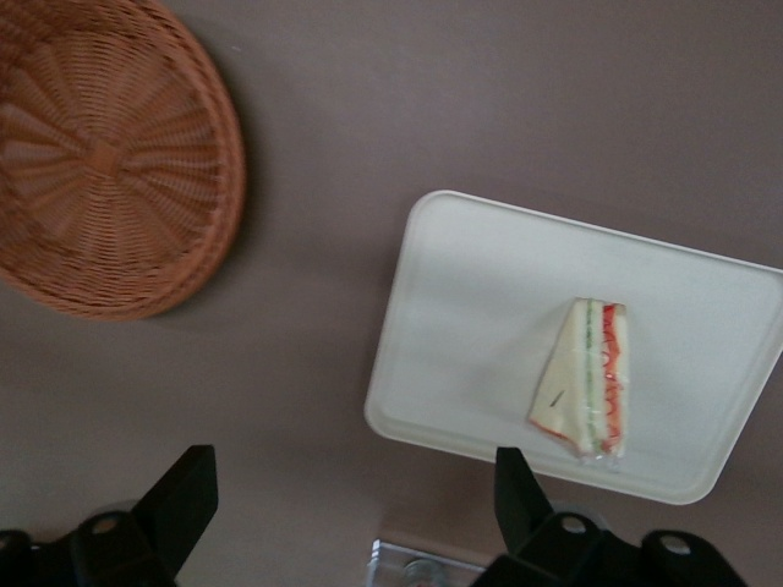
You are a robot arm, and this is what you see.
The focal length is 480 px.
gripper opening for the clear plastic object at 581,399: 79 mm
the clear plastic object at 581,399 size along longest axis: 145 mm
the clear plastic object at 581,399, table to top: 65 mm
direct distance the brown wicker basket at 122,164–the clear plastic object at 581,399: 485 mm
